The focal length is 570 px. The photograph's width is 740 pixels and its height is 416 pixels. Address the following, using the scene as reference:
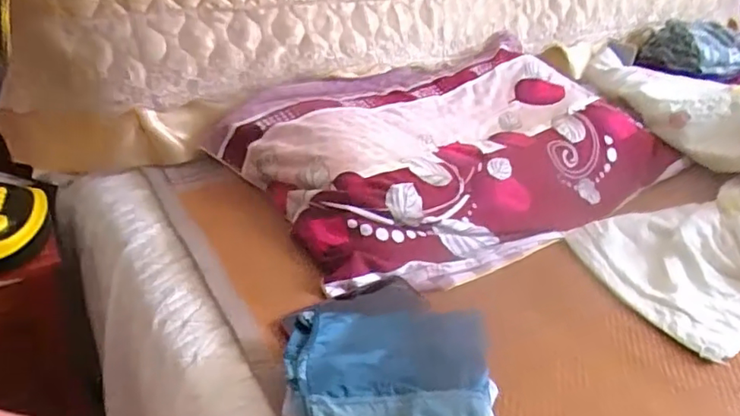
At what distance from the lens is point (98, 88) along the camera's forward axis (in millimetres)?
834

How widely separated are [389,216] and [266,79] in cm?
34.4

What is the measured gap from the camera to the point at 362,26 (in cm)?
96.3

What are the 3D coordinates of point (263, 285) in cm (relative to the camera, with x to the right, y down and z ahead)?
(-13.4, 9.8, 71.4)

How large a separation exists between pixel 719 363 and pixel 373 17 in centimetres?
71.8

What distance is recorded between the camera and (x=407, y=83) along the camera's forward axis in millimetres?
977

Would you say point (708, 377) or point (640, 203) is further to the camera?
point (640, 203)

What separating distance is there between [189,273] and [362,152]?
10.73 inches

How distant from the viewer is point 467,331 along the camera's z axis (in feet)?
1.72

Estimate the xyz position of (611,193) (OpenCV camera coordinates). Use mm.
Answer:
(366, -22, 864)

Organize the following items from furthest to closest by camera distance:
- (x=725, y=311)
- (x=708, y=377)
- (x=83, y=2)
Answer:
1. (x=83, y=2)
2. (x=725, y=311)
3. (x=708, y=377)

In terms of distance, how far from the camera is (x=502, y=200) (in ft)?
2.59

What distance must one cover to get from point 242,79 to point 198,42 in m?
0.08

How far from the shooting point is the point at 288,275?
0.71m

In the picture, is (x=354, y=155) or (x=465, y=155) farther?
(x=465, y=155)

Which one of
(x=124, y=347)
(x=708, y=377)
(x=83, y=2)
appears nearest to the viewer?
(x=708, y=377)

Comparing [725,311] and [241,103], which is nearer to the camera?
[725,311]

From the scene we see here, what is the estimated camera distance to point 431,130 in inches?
35.06

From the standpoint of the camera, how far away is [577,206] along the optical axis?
0.83 m

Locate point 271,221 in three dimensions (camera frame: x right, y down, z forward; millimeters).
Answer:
(-135, 18, 784)

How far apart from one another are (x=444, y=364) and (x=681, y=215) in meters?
0.47

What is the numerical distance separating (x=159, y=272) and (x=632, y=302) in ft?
1.83

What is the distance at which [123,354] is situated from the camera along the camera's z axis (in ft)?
2.34
